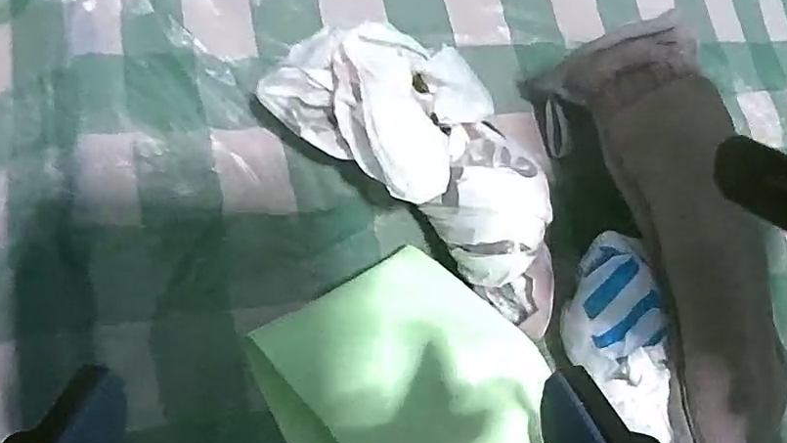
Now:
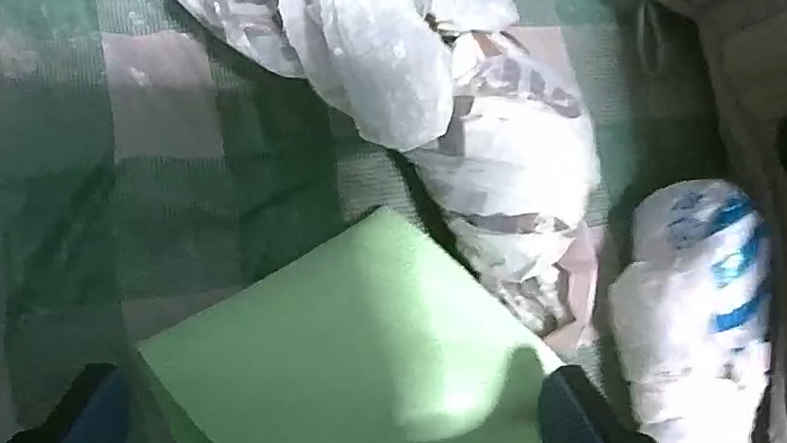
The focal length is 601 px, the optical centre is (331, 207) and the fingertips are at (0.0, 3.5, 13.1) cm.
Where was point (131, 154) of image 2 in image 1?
[234, 211]
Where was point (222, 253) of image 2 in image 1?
[299, 276]
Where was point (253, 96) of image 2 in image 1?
[316, 171]
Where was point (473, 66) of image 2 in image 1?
[462, 147]
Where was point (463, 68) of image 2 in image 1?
[456, 148]
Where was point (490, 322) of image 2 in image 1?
[484, 320]
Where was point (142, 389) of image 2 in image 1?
[244, 370]
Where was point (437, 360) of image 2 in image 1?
[449, 349]
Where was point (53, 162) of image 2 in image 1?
[181, 215]
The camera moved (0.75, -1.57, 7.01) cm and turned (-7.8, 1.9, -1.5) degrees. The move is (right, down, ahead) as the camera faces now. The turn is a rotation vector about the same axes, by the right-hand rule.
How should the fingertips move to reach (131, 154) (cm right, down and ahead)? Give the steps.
Same point in image 1: (234, 211)
Lens distortion: too large to triangulate
Depth by eye ≈ 14.0 cm
Right of the camera ≈ -4.9 cm
Down from the camera ≈ -1.3 cm
Offset = (right, down, depth) - fingertips = (-4.9, -1.3, 14.0) - (0.0, 3.5, 13.1) = (-4.9, -4.8, 0.9) cm
Between the fingers? no
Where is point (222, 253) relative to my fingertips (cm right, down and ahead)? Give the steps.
Same point in image 1: (299, 276)
Lens distortion: small
Without the rotation = (299, 276) rotated by (7.8, -1.9, 1.5) degrees = (278, 193)
Parallax in y = 193 - 253 = -60 px
Pixels from centre = 193 - 207 = -14 px
Depth = (focal length × move down - pixels from centre × move ahead) / parallax = (601 × (-1.57) - (-14) × 7.01) / (-60) = (-943.57 - (-98.14)) / (-60) = -845.43 / (-60) = 14.1 cm
Right of the camera = (x - centre x) × depth / focal length = (222 - 331) × 14.1 / 601 = -2.6 cm
Down from the camera = (y - centre y) × depth / focal length = (253 - 207) × 14.1 / 601 = 1.1 cm
Offset = (right, down, depth) - fingertips = (-2.6, 1.1, 14.1) - (0.0, 3.5, 13.1) = (-2.6, -2.4, 1.0) cm
Between the fingers? no
